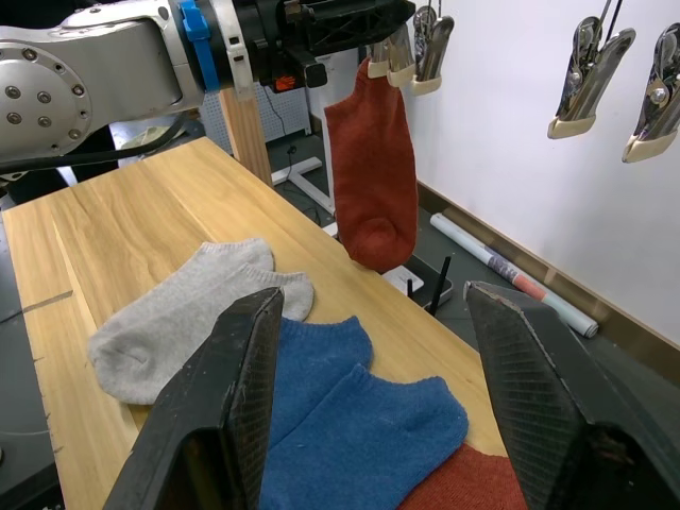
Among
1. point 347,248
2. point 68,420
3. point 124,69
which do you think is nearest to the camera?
point 124,69

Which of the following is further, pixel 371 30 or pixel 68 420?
pixel 68 420

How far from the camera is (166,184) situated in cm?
56.1

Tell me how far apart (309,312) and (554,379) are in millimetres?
315

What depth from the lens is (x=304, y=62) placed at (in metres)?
0.238

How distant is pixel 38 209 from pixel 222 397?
62.4cm

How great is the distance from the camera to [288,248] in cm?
44.0

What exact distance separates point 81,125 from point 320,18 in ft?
0.448

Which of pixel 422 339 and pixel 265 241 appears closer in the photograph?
pixel 422 339

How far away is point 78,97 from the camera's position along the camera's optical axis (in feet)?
0.662

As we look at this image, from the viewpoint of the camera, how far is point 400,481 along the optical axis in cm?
25.5

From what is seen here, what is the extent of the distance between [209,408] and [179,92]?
0.726 ft

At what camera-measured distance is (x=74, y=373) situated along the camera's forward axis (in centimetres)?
34.7

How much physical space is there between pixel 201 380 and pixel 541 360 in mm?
54

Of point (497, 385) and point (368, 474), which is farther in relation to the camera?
point (368, 474)

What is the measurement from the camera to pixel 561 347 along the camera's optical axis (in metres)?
0.067

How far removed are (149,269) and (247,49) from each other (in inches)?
11.17

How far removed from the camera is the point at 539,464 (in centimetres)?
6.7

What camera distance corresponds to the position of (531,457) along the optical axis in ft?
0.228

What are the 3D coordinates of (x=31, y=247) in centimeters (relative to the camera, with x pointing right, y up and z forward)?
(-36.3, 0.8, 48.7)

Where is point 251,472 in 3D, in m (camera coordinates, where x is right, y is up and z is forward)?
(-0.014, -0.036, 0.068)

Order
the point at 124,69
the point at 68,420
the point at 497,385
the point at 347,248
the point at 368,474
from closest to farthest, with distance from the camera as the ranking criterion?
1. the point at 497,385
2. the point at 124,69
3. the point at 368,474
4. the point at 68,420
5. the point at 347,248

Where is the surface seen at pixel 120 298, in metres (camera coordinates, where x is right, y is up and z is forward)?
(-0.216, -0.044, 0.409)
